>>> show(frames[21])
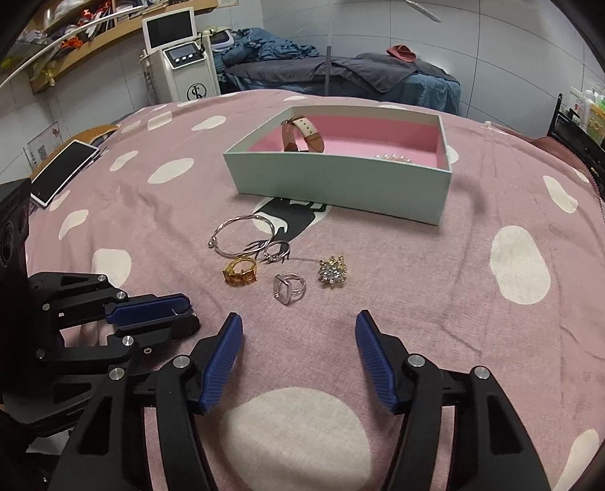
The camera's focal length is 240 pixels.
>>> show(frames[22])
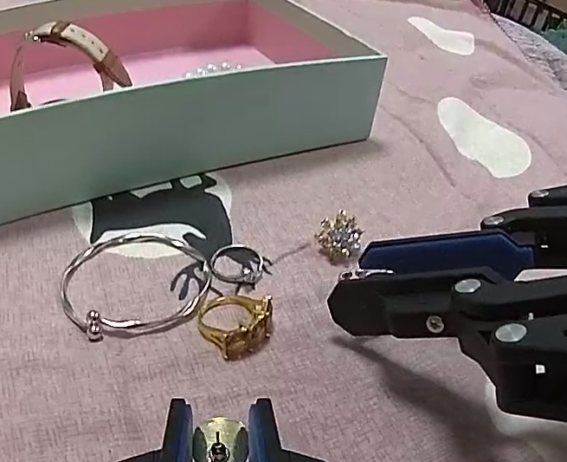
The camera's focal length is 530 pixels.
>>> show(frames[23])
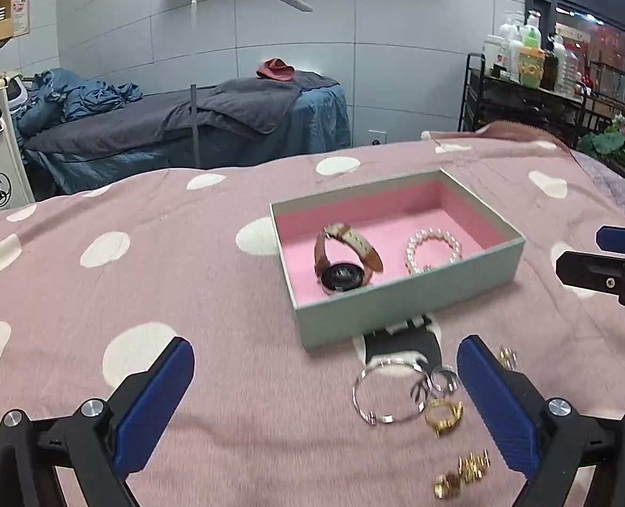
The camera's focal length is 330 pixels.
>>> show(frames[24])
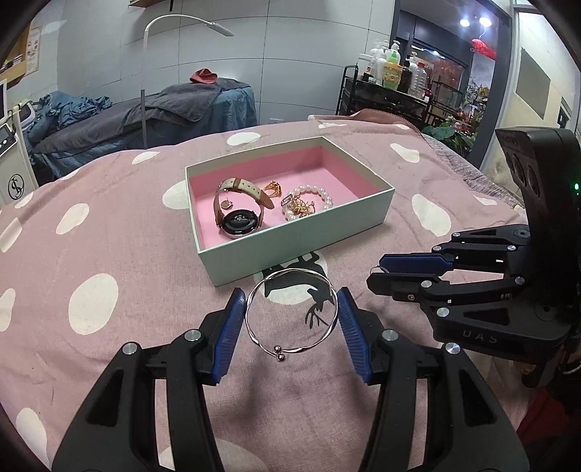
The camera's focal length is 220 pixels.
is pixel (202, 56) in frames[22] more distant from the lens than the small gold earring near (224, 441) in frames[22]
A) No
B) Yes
B) Yes
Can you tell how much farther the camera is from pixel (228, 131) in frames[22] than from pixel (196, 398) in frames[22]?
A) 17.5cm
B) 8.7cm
B) 8.7cm
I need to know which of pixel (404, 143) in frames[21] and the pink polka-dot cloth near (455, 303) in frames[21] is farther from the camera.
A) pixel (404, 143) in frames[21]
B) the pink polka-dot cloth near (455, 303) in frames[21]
A) pixel (404, 143) in frames[21]
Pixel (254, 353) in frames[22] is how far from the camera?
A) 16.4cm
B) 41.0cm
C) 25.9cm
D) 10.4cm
A) 16.4cm
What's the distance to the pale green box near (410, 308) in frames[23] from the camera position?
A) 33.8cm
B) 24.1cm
B) 24.1cm
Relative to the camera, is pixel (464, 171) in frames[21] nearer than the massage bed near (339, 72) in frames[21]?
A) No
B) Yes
B) Yes
